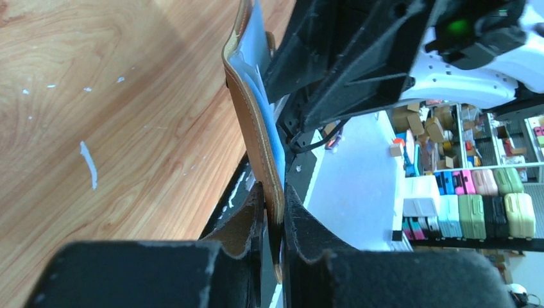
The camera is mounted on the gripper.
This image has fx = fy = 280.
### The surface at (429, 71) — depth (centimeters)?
36 cm

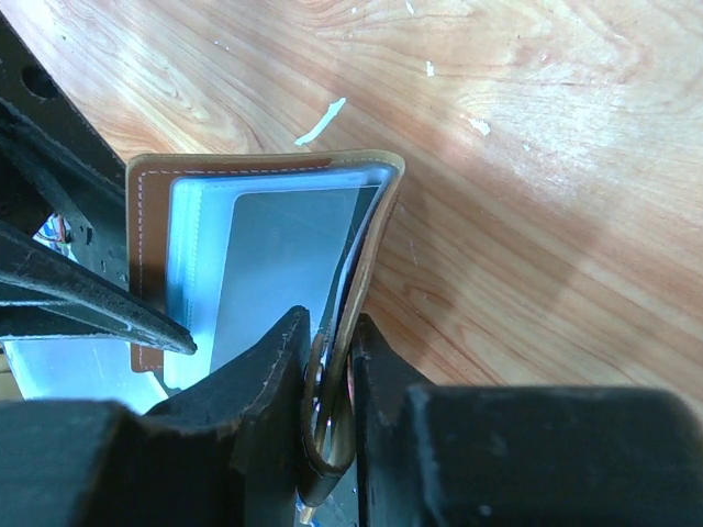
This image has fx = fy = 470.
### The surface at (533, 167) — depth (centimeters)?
13 cm

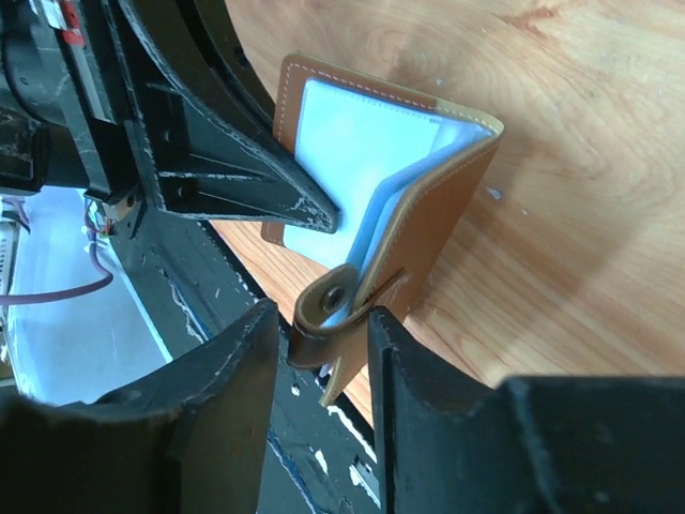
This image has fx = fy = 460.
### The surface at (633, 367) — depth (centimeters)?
16 cm

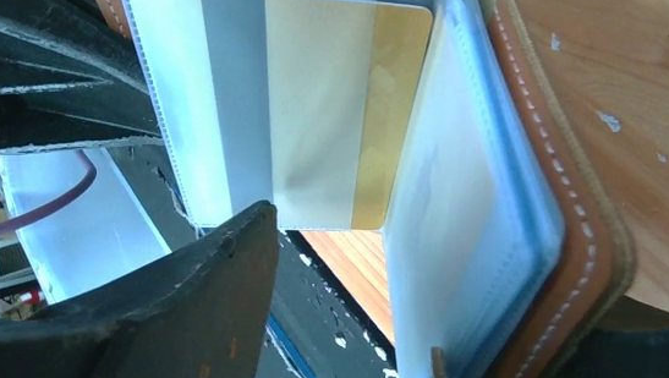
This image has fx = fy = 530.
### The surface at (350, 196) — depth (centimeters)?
16 cm

